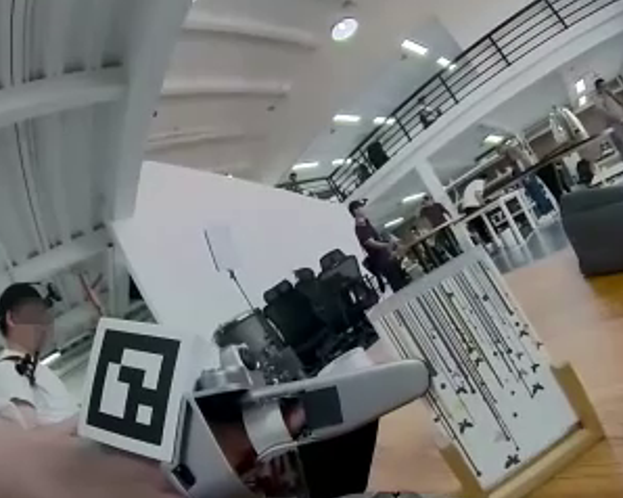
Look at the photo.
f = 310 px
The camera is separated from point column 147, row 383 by 0.14 metres.
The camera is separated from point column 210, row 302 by 3.18 metres.
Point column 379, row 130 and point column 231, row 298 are 4.55 metres apart.
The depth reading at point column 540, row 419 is 0.14 metres.
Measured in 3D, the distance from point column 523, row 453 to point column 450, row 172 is 6.11 metres.
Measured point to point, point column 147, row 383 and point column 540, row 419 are 0.22 metres apart.
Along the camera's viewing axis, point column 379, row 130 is 6.22 metres out.
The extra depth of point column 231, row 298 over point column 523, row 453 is 3.22 metres.
